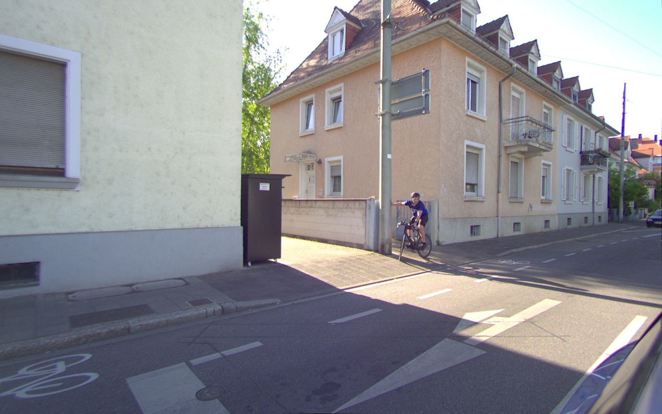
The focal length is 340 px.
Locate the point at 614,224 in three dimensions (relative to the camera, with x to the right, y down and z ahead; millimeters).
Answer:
(21432, 1504, 25516)

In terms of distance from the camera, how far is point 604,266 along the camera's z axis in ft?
28.1

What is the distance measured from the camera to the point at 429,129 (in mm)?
12477

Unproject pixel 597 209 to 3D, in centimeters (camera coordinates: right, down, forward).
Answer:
(2029, 48, 2564)

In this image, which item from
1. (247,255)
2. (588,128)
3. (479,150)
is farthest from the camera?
(588,128)

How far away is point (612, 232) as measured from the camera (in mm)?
19693

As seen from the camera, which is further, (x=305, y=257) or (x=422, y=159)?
(x=422, y=159)

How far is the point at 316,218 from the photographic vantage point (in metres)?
12.0

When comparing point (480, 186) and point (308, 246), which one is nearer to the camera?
point (308, 246)

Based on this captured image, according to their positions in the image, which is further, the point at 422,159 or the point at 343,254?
the point at 422,159

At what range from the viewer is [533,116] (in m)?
17.6

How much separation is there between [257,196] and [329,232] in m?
4.39

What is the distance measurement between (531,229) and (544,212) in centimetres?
201

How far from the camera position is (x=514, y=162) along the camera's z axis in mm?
16571

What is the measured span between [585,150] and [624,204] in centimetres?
1263

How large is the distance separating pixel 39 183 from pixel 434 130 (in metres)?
11.1

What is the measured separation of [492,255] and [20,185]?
439 inches

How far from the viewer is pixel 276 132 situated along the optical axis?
2050cm

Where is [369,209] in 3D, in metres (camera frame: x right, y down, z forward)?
(1.25, 0.18, 10.04)

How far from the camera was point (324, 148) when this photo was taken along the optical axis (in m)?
17.1

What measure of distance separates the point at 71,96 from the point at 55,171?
3.78 ft

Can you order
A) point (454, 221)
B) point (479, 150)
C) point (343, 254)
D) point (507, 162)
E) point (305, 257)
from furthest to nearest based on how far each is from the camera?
point (507, 162) → point (479, 150) → point (454, 221) → point (343, 254) → point (305, 257)

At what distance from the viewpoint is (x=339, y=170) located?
16.5 metres
